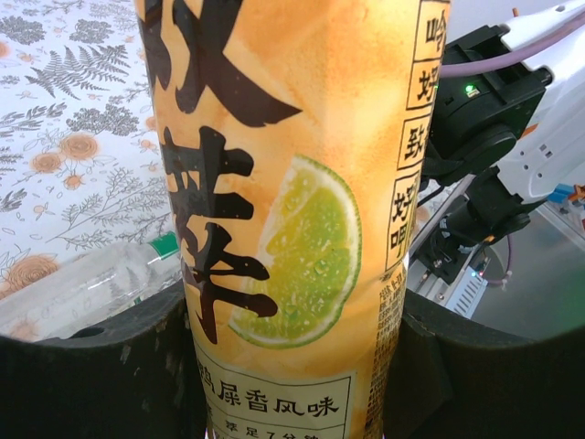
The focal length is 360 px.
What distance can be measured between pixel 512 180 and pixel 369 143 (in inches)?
18.73

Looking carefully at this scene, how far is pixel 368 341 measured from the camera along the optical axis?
82 mm

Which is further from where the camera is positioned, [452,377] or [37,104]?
[37,104]

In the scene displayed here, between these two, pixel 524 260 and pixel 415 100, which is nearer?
pixel 415 100

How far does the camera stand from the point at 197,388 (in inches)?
4.00

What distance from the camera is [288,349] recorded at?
0.08m

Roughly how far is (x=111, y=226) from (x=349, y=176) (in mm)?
394

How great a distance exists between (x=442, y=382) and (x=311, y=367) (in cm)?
2.7

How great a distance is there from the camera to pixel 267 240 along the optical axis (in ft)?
0.23

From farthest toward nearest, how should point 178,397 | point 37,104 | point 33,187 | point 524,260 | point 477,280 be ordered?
point 524,260 → point 477,280 → point 37,104 → point 33,187 → point 178,397

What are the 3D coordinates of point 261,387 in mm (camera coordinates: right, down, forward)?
(-6, 39, 84)

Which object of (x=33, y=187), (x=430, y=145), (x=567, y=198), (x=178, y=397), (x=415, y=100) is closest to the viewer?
(x=415, y=100)

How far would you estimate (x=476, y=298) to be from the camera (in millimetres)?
539

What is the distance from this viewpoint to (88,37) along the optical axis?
0.54 m

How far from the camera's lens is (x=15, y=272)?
341 mm

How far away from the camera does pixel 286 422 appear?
0.09 m

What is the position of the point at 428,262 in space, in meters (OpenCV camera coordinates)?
(0.209, 0.063, 0.536)

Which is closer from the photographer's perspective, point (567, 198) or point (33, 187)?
point (33, 187)

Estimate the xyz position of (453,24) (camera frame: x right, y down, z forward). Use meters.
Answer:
(0.334, -0.397, 0.718)

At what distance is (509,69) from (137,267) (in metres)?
0.37

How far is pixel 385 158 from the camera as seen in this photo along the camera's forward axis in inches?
2.64

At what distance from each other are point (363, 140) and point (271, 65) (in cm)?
2.0

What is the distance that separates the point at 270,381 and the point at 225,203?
0.04 meters
